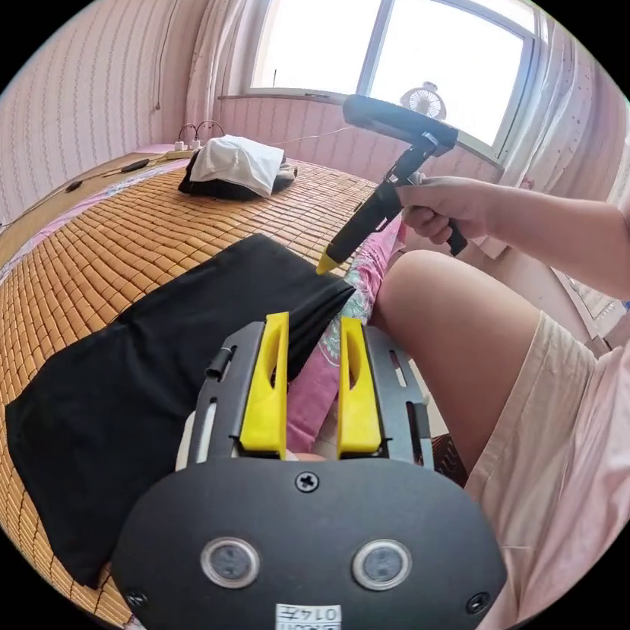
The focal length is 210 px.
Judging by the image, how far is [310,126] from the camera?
133.2 centimetres

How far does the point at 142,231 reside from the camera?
0.419 metres

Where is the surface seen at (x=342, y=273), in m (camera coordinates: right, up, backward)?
(0.055, 0.084, -0.424)

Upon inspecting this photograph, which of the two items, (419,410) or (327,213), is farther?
(327,213)

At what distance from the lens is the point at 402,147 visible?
120.1 cm

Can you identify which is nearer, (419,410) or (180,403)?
(419,410)

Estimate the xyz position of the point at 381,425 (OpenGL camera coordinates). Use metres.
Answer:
(0.023, -0.038, -0.066)

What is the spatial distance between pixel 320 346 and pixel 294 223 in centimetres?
35.8

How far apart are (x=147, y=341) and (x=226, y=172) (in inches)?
21.61

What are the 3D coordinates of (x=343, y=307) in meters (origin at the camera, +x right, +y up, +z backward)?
(0.050, 0.013, -0.380)

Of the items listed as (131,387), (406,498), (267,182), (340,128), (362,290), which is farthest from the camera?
(340,128)

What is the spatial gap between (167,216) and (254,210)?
256 mm

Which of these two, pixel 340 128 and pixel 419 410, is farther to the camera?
pixel 340 128

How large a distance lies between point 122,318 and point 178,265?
0.149 meters

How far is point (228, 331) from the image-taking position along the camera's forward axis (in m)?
0.284

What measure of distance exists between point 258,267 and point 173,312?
16.9 centimetres

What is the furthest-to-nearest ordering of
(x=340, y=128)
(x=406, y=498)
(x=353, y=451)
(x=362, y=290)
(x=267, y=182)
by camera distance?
(x=340, y=128), (x=267, y=182), (x=362, y=290), (x=353, y=451), (x=406, y=498)

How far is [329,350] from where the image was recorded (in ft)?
1.086

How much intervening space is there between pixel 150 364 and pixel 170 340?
0.142 ft

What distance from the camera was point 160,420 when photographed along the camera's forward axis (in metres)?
0.190

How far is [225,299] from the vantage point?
12.63 inches

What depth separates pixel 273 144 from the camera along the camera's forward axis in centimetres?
153.7

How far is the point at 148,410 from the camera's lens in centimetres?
19.2
